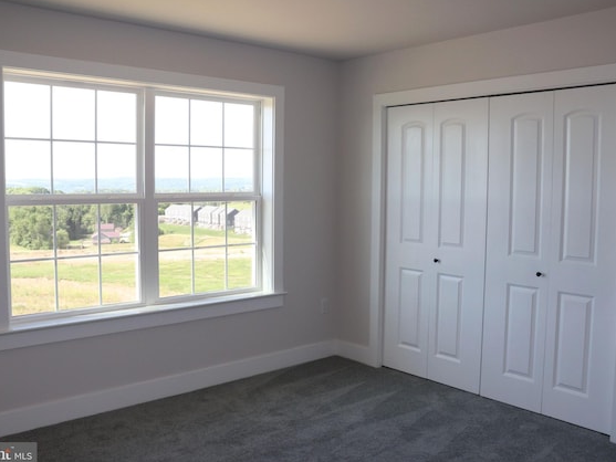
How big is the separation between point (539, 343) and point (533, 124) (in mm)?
1446

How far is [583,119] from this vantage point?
3.60m

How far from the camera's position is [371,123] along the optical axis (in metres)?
4.82

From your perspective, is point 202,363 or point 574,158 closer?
point 574,158

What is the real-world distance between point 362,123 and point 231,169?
1172 mm

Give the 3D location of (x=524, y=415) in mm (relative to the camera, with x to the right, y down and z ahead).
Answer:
(1429, 1214, 3849)

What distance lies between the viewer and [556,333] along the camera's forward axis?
3776mm

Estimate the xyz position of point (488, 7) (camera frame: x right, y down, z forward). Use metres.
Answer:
(1.05, -1.31, 3.41)

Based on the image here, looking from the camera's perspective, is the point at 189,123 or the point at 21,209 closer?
the point at 21,209

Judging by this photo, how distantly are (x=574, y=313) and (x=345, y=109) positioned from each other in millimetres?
2466

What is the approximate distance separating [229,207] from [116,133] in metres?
1.04

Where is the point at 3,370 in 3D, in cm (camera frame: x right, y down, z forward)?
(-179, 82, 347)

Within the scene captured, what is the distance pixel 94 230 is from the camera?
3.90 meters

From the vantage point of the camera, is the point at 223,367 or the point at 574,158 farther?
the point at 223,367

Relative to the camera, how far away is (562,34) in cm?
364

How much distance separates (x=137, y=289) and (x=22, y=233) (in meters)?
0.85

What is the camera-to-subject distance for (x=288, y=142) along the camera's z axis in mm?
4753

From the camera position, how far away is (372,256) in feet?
15.9

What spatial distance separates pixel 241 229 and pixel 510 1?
252 cm

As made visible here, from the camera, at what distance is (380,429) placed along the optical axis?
3.63 metres

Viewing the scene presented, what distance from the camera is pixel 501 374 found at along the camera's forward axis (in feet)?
13.4
